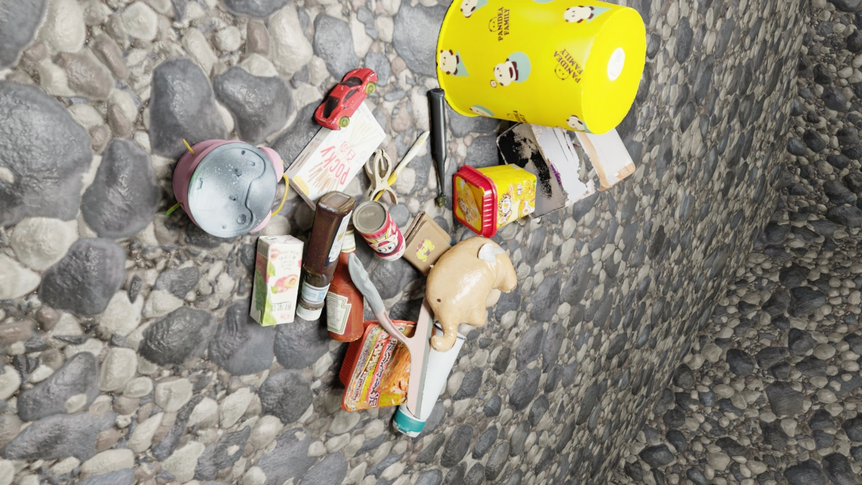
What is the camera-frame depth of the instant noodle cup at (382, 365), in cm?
108.3
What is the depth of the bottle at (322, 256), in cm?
88.6
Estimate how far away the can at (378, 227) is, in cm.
96.1
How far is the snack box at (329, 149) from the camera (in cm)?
88.2
